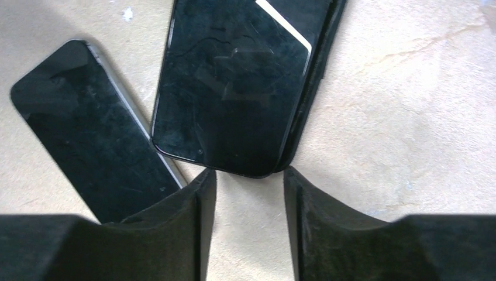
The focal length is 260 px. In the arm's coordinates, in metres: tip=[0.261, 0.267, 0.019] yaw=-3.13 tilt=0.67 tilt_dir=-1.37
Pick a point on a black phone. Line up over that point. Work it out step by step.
Black phone: at (76, 108)
Spot straight below the gripper: (250, 170)
Error right in the picture ≈ -0.109 m
Error up in the picture ≈ 0.035 m
Picture right, in the arm's axes = (cos(yaw), sin(yaw)) = (cos(-3.13), sin(-3.13)) = (-1.000, -0.012)
Picture up, in the arm's axes = (-sin(yaw), cos(yaw)) = (0.012, -1.000)
Move = error right · picture right + error up · picture up = -0.109 · (-1.000, -0.012) + 0.035 · (0.012, -1.000) = (0.109, -0.034) m
Target = tip + move = (0.261, 0.267) + (0.109, -0.034) = (0.370, 0.233) m
Length of the move = √(0.109² + (-0.034)²) = 0.114 m
Lined up before moving (within 0.02 m)? 0.114 ≥ 0.02, so no
